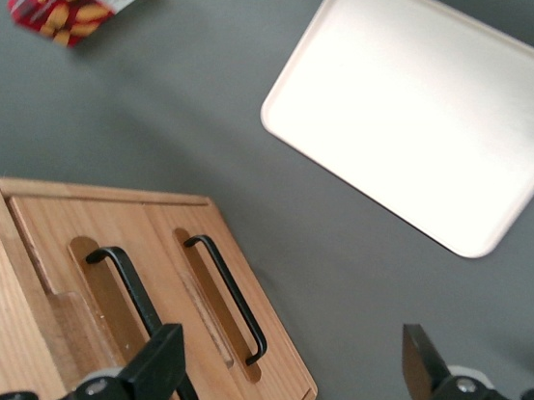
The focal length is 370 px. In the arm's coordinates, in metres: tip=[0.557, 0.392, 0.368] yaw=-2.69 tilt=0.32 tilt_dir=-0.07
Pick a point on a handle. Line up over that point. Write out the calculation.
Handle: pixel (202, 238)
Spot straight below the gripper: (382, 246)
Gap right in the image ≈ -0.207 m
Gap up in the image ≈ 0.019 m
Image right, in the arm's axes = (cos(yaw), sin(yaw)) = (cos(-2.69), sin(-2.69)) = (-0.900, -0.436)
Image up, in the arm's axes = (-sin(yaw), cos(yaw)) = (0.436, -0.900)
Move = gap right * image right + gap up * image up = -0.207 * (-0.900, -0.436) + 0.019 * (0.436, -0.900) = (0.195, 0.073) m
Target = tip + move = (0.557, 0.392) + (0.195, 0.073) = (0.752, 0.465) m
Distance to move = sqrt(0.195^2 + 0.073^2) = 0.208 m
Already lined up (within 0.02 m)? 0.208 >= 0.02, so no
